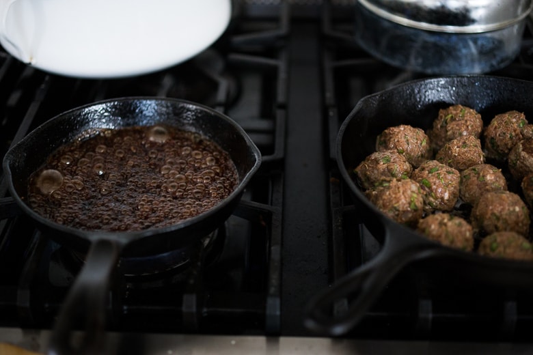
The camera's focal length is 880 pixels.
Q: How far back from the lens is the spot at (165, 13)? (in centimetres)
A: 78.1 centimetres
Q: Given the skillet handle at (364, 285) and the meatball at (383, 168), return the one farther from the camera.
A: The meatball
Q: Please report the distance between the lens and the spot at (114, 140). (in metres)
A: 0.753 metres
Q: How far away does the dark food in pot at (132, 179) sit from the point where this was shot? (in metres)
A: 0.713 metres
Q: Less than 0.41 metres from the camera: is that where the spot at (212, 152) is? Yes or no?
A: No
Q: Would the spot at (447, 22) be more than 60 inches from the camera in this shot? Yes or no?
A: No
